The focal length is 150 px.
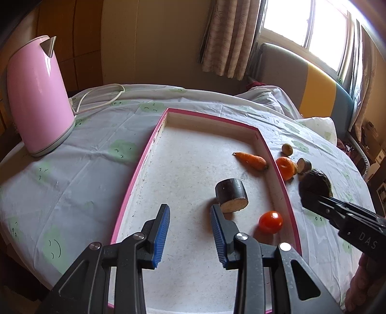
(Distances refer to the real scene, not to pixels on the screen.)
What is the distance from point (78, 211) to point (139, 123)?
0.645 ft

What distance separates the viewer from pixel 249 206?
0.583 feet

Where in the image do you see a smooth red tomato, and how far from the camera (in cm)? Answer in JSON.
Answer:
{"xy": [271, 222], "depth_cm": 14.3}

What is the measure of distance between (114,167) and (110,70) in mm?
1558

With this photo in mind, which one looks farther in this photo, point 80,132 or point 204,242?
point 80,132

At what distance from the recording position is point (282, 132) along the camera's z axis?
1.136ft

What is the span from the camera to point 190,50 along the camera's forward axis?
919 millimetres

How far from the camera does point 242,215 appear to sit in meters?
0.169

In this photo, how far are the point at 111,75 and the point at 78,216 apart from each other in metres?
1.616

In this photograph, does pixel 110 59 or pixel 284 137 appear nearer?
pixel 284 137

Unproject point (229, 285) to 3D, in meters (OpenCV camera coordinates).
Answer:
(0.040, 0.115, 0.110)

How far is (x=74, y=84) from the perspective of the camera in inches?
32.84

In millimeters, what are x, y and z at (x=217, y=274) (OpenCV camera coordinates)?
(27, 104, 118)

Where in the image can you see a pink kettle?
[36,97]

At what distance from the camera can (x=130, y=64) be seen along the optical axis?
1074 millimetres

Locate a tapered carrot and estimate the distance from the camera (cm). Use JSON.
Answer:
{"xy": [251, 161], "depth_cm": 22.7}

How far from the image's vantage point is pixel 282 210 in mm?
162

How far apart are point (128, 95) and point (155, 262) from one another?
1.355 ft

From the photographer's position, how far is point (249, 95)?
2.183 ft

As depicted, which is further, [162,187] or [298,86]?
[298,86]
